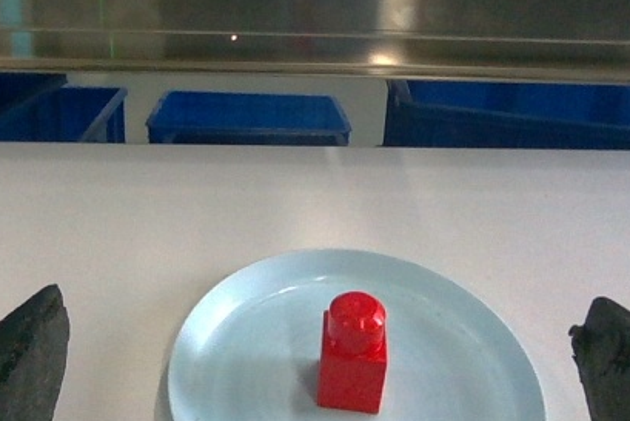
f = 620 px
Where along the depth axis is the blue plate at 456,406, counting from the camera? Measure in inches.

12.1 inches

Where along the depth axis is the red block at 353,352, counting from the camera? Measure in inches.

11.4 inches

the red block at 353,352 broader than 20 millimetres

yes

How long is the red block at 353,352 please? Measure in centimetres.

6.1 centimetres

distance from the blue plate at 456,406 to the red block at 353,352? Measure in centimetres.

6.5 centimetres

